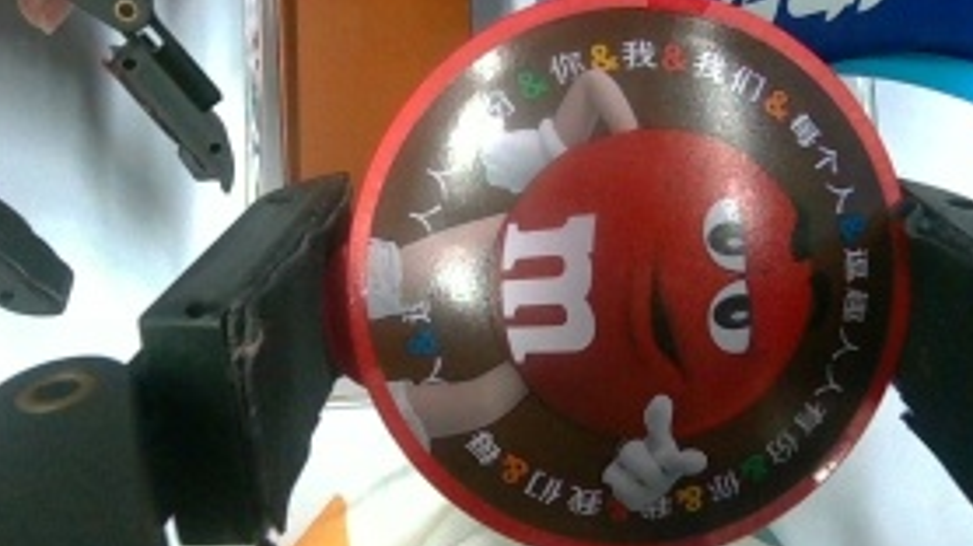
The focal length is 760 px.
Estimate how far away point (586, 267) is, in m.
0.09
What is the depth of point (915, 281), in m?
0.09
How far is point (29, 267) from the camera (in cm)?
17.9
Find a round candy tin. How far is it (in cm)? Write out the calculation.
Location: (628, 267)
Edge pixels: (501, 531), (758, 18)
Apparent size = sqrt((758 - 501)^2 + (531 - 18)^2) = 574 px
Real size ≈ 6.4 cm
Distance = focal length * real size / apparent size = 760 * 6.4 / 574 = 8.5 cm
